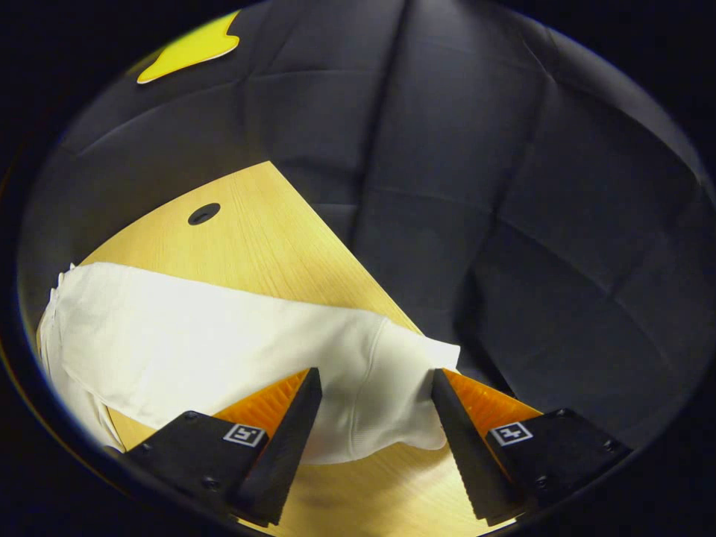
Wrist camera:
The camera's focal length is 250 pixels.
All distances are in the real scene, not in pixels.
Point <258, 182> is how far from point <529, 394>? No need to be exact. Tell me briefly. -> Roughly 95 centimeters in a straight line.
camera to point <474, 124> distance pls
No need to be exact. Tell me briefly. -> Maybe 35 centimeters.
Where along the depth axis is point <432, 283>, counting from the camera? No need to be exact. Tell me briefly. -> 72 centimeters.
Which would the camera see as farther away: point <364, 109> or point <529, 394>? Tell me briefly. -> The farther one is point <529, 394>.
